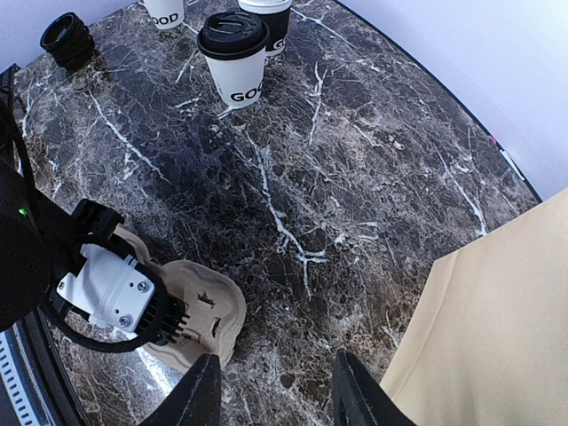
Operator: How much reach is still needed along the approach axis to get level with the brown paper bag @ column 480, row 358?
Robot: ~3.6cm
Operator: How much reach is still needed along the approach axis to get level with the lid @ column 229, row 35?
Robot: ~30.3cm
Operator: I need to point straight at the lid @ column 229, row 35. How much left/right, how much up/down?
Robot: Left: 5.5cm, up: 13.9cm
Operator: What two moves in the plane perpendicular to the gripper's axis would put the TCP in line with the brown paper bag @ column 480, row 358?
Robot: Right: 13.5cm, down: 6.6cm
